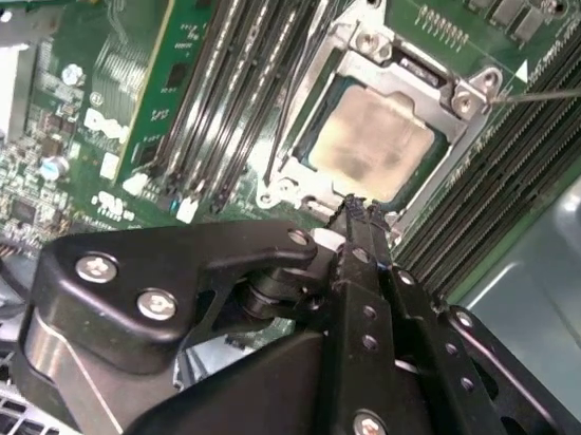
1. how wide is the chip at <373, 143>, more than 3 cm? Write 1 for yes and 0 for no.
1
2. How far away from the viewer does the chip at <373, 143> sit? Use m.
0.175 m
